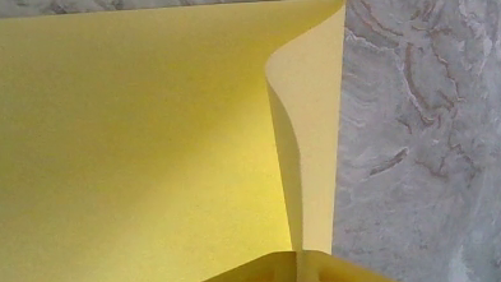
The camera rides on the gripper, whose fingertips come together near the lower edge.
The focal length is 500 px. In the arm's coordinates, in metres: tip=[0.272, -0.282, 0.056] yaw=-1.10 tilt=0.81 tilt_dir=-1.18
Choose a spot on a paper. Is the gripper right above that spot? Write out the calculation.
Paper: at (137, 142)
Where the gripper would land: (172, 187)
Gap right in the picture ~ -0.007 m
Gap up in the picture ~ 0.016 m
Picture right, in the arm's axes = (cos(yaw), sin(yaw)) = (cos(-1.10), sin(-1.10)) = (0.454, -0.891)
Picture up, in the arm's axes = (-sin(yaw), cos(yaw)) = (0.891, 0.454)
Move = gap right * picture right + gap up * picture up = -0.007 * (0.454, -0.891) + 0.016 * (0.891, 0.454) = (0.011, 0.014) m
Goal = tip + move = (0.272, -0.282) + (0.011, 0.014) = (0.283, -0.268) m
Distance to move = sqrt(0.011**2 + 0.014**2) = 0.018 m
Lined up (within 0.02 m)? 0.018 < 0.02, so yes
